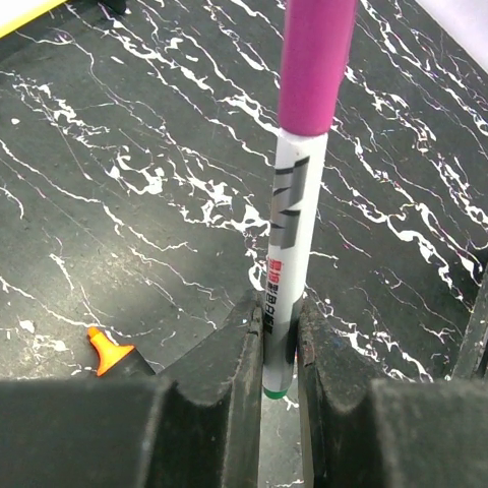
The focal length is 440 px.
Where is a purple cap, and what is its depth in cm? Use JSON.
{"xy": [320, 19], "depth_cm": 6.8}
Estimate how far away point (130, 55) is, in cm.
37.3
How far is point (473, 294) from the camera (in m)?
0.469
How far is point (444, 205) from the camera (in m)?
0.501
